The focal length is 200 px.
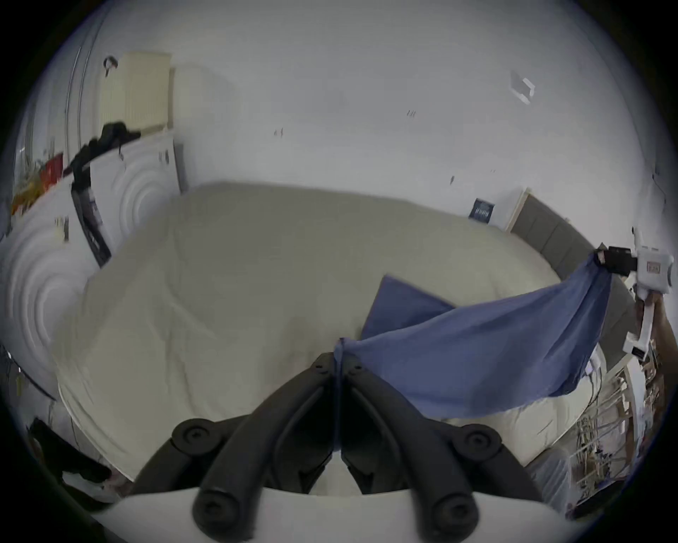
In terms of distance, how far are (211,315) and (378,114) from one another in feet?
3.462

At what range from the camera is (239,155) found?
882 millimetres

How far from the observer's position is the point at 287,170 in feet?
3.155

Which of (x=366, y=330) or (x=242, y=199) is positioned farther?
(x=242, y=199)

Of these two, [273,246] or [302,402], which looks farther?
[273,246]

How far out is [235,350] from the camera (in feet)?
0.970

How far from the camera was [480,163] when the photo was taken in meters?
0.872

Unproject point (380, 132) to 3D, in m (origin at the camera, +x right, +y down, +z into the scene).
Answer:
(0.205, -0.699, 0.830)

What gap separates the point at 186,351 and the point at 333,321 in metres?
0.283

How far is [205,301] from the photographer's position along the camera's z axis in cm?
35.6

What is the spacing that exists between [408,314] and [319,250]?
0.280 meters

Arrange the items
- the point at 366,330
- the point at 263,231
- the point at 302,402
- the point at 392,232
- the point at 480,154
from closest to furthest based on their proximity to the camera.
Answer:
1. the point at 302,402
2. the point at 366,330
3. the point at 263,231
4. the point at 392,232
5. the point at 480,154

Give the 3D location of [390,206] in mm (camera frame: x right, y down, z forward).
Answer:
(241, -314, 904)

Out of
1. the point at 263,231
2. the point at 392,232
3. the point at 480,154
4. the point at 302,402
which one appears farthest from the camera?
the point at 480,154

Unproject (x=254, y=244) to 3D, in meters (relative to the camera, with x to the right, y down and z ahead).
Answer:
(-0.235, -0.076, 0.518)

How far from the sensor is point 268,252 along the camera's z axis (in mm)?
498

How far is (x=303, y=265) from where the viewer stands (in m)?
0.481

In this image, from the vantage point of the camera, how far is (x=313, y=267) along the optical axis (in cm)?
47.9

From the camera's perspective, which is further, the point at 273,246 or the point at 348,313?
the point at 273,246

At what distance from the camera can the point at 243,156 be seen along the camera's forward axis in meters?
0.890

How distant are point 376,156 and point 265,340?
982mm

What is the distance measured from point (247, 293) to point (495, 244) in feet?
3.516

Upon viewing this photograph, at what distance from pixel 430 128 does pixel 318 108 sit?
1.883ft
